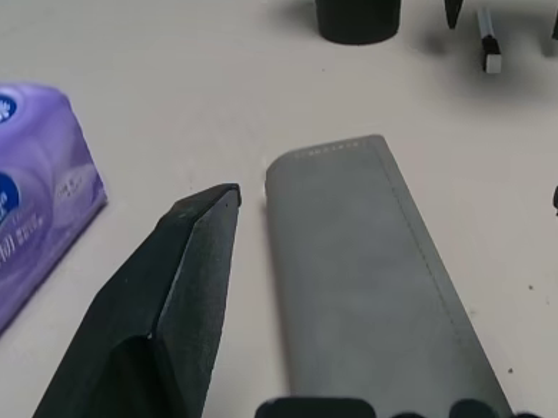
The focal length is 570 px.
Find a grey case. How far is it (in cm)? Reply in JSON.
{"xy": [378, 327], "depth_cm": 17.0}
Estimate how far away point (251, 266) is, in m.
0.229
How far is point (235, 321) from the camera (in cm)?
20.7
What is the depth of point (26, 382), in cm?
18.9
